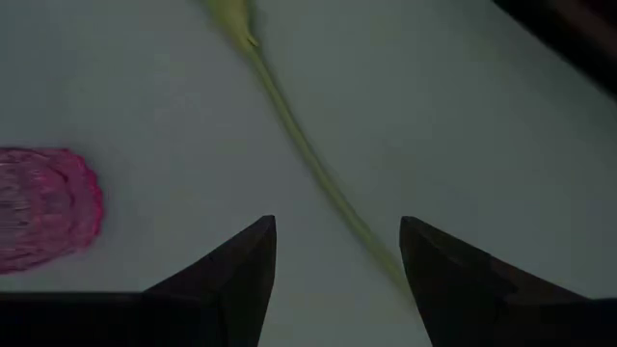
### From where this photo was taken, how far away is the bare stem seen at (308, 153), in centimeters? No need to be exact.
15

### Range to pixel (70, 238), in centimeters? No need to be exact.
17

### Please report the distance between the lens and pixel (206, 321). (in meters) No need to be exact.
0.05

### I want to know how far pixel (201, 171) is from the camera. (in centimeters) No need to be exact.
17

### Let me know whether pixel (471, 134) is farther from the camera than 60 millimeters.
Yes.

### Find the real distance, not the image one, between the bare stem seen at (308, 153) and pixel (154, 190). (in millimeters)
95

